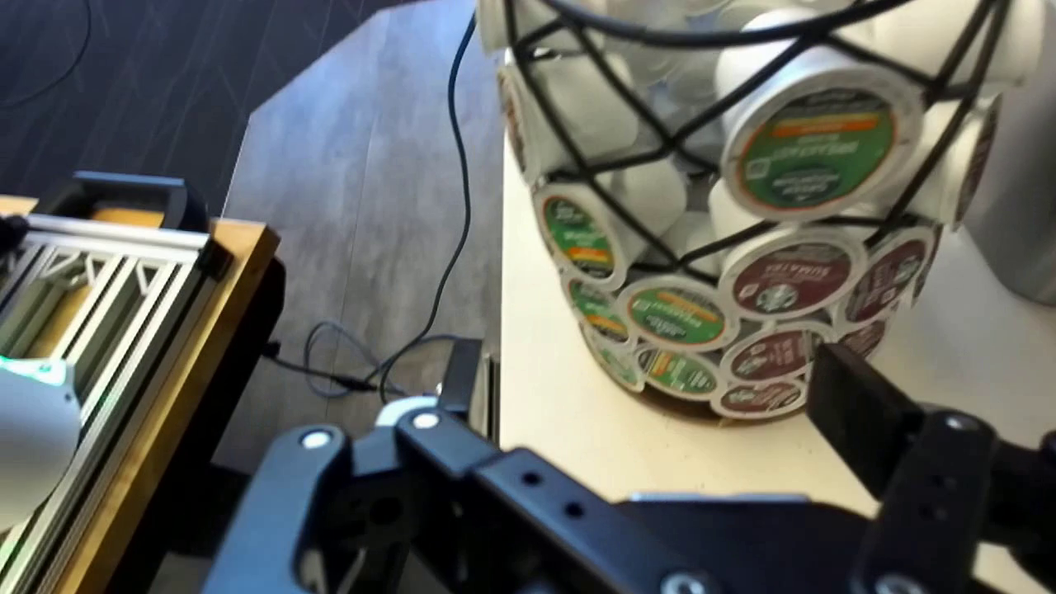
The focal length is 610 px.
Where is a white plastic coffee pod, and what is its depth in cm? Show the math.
Location: (669, 306)
Edge pixels: (617, 300), (739, 327)
Span in the image = √((739 − 617)² + (327 − 300)²) = 125 px
Physical span ≈ 5.0 cm
Depth = focal length × physical span / span in the image = 610 × 5.0 / 125 = 24.4 cm
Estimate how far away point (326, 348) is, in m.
1.527
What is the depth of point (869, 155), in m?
0.166
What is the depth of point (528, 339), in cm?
42.7
